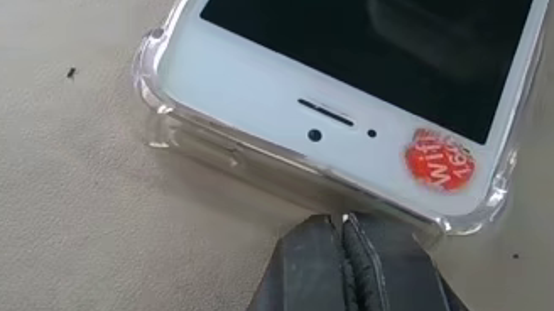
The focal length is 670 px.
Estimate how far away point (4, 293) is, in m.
0.092
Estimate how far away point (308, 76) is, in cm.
10.7
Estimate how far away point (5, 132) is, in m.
0.102
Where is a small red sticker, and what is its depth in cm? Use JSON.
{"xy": [439, 161], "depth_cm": 10.4}
